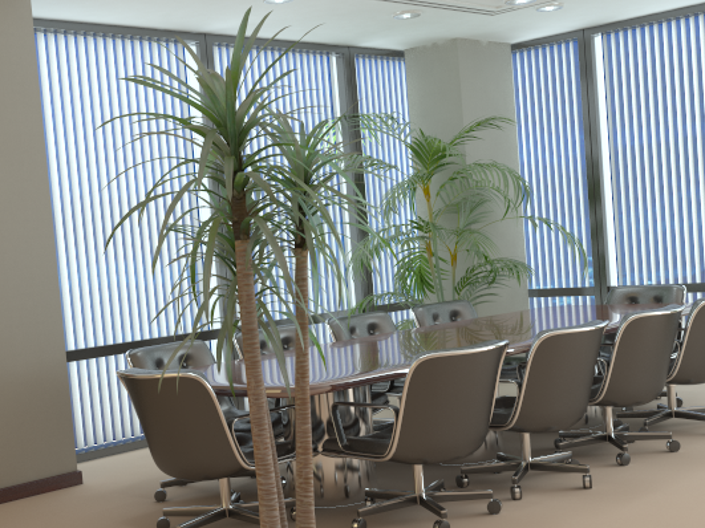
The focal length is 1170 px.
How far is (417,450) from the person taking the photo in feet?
17.5

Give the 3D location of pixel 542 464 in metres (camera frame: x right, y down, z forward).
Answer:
(1.01, 1.07, 6.19)

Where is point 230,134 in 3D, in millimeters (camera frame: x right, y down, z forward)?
(-337, -354, 3233)

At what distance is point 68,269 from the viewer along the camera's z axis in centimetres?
819

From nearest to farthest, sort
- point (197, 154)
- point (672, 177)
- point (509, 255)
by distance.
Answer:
point (197, 154) < point (672, 177) < point (509, 255)

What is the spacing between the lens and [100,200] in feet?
27.6

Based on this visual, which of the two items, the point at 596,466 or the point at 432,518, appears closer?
the point at 432,518

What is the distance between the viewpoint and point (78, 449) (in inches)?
319

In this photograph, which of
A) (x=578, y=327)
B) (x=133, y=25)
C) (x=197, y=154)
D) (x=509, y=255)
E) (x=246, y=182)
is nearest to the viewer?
(x=246, y=182)

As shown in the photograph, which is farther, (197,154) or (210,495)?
(197,154)

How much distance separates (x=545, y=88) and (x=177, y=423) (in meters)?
6.52

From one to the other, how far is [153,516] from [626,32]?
6.30 m

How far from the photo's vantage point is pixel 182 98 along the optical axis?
10.5 feet

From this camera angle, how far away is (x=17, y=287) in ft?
22.9

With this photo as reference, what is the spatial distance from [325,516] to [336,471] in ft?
0.93

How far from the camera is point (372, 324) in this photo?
27.1 ft

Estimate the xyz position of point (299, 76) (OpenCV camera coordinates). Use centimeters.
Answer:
(-45, -157, 991)

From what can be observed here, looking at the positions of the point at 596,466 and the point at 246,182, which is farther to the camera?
the point at 596,466

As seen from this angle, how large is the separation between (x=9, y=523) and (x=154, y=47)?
3960 millimetres

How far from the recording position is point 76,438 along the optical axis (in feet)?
26.8

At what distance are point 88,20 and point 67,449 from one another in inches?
118

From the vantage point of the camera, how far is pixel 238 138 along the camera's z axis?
3257mm

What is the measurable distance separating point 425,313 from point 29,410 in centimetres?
299
